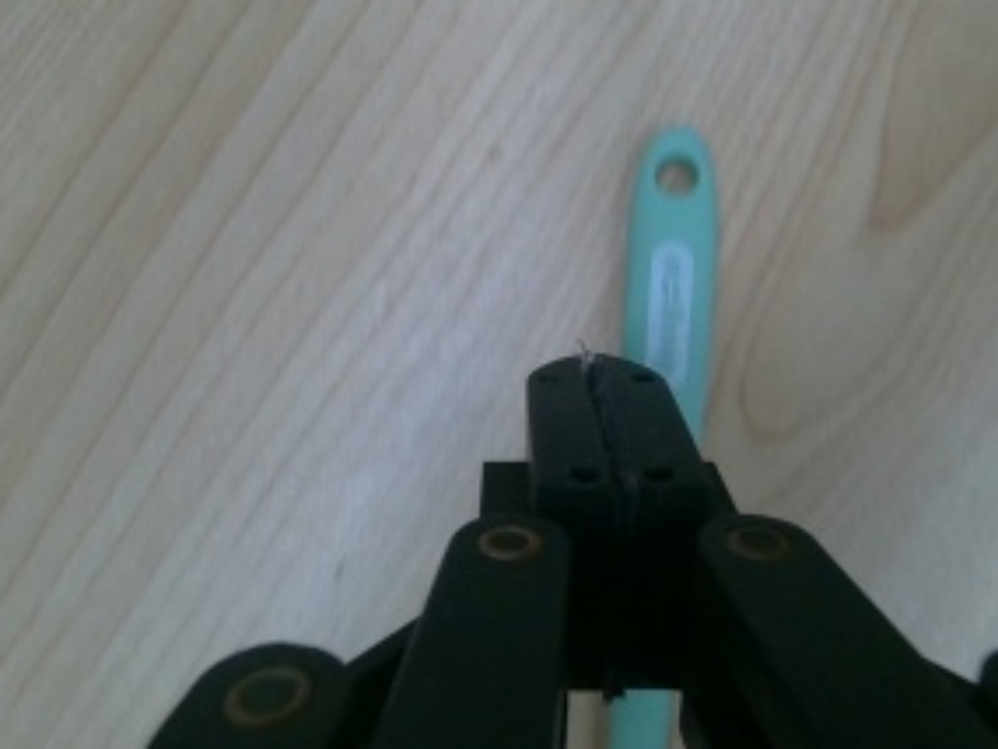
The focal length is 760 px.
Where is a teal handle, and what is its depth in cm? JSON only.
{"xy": [674, 211], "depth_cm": 13.2}
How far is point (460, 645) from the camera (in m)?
0.06
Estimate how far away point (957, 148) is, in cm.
13.0
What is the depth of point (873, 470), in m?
0.13
